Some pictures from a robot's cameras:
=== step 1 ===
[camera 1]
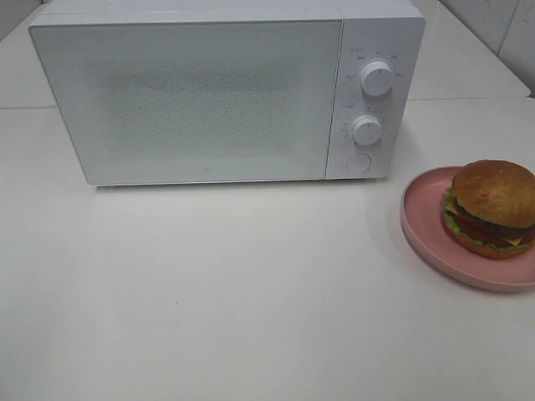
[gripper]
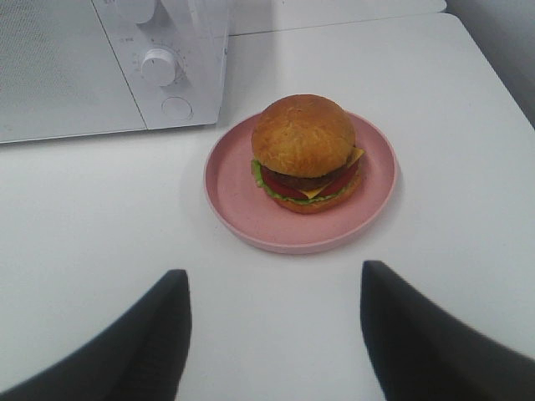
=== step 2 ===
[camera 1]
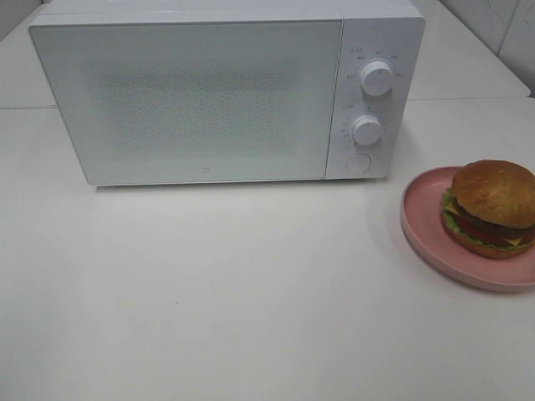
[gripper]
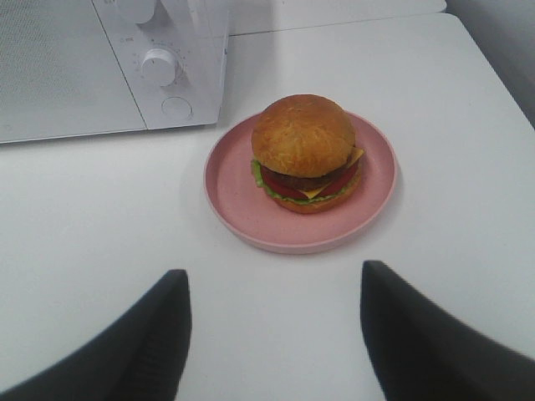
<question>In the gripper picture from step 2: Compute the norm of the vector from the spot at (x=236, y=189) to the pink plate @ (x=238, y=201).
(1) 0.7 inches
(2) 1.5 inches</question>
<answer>1</answer>
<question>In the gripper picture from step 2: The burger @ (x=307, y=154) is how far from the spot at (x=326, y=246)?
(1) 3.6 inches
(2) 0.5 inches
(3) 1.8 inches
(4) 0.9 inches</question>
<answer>1</answer>
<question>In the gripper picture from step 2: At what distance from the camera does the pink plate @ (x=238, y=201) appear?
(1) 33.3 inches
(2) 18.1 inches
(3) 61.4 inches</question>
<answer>2</answer>
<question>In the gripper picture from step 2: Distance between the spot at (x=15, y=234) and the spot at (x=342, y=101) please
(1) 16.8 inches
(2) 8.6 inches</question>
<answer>1</answer>
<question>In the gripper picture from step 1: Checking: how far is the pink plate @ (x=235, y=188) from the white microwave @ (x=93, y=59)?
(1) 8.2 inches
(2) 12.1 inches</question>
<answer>1</answer>
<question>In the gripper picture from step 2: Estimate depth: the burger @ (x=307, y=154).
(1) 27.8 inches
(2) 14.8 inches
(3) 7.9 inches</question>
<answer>2</answer>
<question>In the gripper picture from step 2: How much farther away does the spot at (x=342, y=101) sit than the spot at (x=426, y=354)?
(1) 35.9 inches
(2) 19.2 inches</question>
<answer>2</answer>
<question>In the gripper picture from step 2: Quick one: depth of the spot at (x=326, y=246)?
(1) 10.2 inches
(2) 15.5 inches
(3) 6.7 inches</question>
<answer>2</answer>
